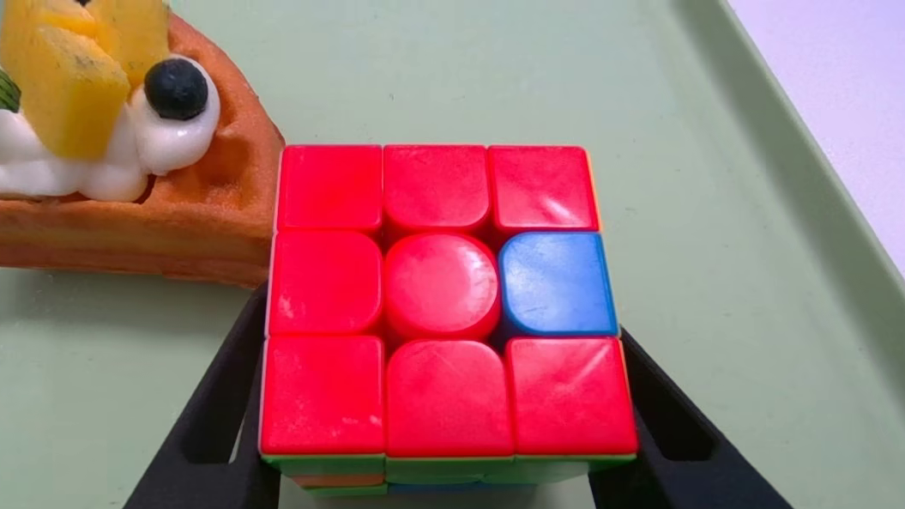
(1) How wide is the cube where the fingers would close on it?
A. 1.9 cm
B. 4.2 cm
Solution: A.
(2) Is it the green tray or the cube that's closer to the camera?
A. the green tray
B. the cube
Solution: B.
